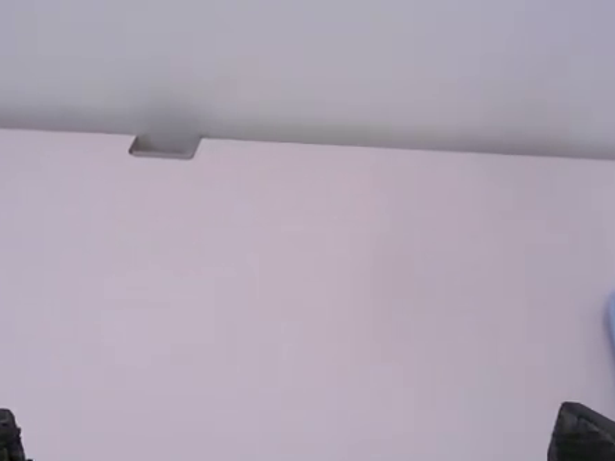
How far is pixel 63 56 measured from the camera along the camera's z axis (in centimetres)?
49.2

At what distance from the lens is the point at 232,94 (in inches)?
19.75

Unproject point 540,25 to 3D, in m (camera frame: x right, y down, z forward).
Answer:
(0.178, -0.157, 0.423)

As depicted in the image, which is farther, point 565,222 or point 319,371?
point 565,222

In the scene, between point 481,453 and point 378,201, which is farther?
point 378,201

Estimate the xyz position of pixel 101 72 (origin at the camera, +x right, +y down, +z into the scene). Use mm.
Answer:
(-192, -147, 499)

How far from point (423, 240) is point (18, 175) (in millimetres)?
364

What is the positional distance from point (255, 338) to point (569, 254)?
23.8 cm

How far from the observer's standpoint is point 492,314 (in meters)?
0.371

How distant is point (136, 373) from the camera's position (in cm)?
34.7

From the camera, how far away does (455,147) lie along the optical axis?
514mm

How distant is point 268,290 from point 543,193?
240mm

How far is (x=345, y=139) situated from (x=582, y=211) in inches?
8.36

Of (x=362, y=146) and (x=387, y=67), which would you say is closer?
(x=387, y=67)

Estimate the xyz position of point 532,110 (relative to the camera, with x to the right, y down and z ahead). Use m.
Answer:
(0.194, -0.104, 0.477)

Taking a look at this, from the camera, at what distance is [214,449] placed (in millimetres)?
313

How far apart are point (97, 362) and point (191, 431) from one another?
85mm

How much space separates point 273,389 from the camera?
1.109ft

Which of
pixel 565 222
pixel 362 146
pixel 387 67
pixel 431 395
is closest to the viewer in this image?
pixel 431 395

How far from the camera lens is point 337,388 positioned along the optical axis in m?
0.337

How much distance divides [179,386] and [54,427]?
7.9 centimetres

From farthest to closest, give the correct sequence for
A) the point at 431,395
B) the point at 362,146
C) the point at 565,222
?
1. the point at 362,146
2. the point at 565,222
3. the point at 431,395

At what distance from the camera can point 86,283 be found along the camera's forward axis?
39.8 centimetres
